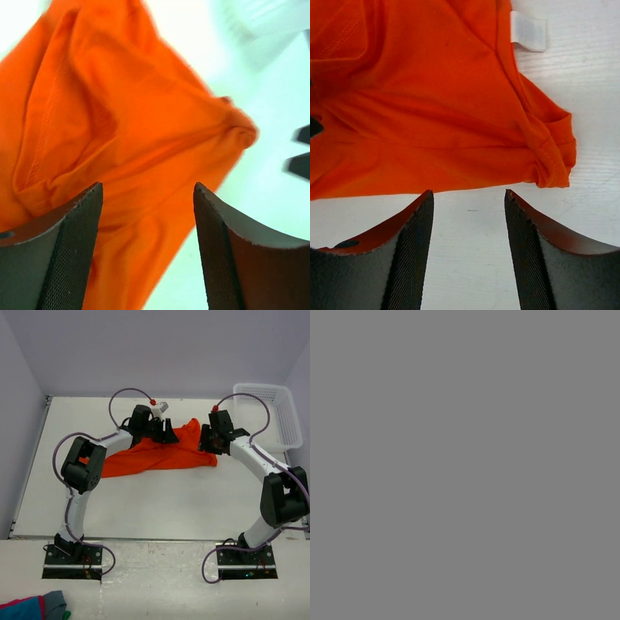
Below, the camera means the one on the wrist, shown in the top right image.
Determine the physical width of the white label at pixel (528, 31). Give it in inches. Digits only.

1.2

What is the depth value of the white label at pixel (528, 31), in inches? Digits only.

8.2

